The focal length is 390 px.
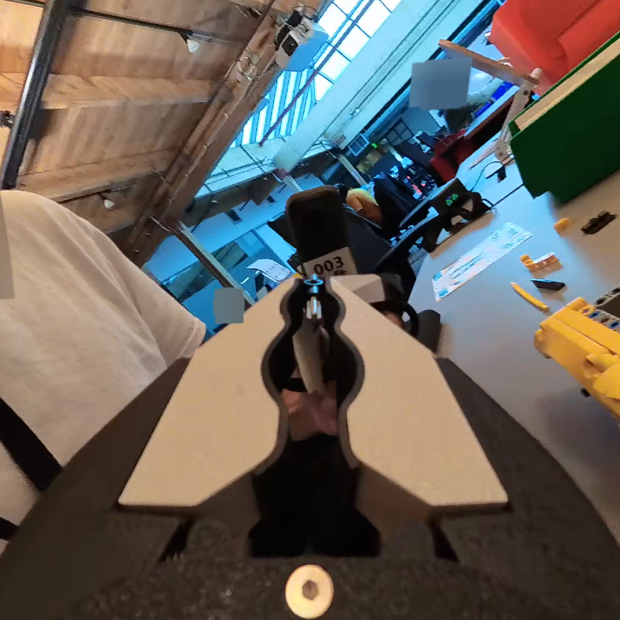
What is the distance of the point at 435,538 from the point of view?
0.194 feet

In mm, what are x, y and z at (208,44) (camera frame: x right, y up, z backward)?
(-1165, 3038, -4648)

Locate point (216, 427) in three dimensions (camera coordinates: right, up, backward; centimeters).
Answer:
(-1.8, -2.4, -7.6)

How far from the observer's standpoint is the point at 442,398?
0.082m

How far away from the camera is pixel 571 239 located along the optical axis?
0.378 m

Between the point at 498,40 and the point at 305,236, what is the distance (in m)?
1.052

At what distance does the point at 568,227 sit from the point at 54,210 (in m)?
0.504

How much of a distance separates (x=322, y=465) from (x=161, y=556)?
281 millimetres

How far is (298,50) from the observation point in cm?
442.2

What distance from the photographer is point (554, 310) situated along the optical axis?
30.0 cm

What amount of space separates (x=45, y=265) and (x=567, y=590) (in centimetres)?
38.1

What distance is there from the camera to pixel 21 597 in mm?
52

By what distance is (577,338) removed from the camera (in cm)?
17.7

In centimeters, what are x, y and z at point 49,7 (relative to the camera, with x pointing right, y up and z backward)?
(-164.2, 189.9, -257.0)

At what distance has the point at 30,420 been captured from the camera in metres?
0.258

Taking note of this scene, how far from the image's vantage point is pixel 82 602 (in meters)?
0.051
